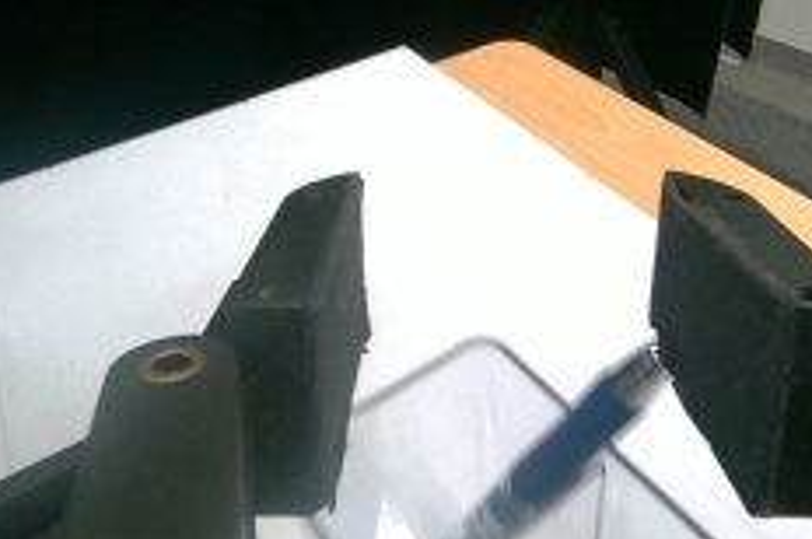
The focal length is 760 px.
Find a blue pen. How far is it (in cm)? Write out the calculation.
Position in the image: (551, 467)
Edges: (509, 470), (548, 510)
Span in the image = sqrt((548 - 509)^2 + (510 - 470)^2) = 56 px
Actual span: about 1.2 cm
Distance = focal length * actual span / span in the image = 760 * 1.2 / 56 = 16.3 cm
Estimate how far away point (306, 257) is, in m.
0.08
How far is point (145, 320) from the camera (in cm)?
34.2
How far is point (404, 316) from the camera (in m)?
0.34
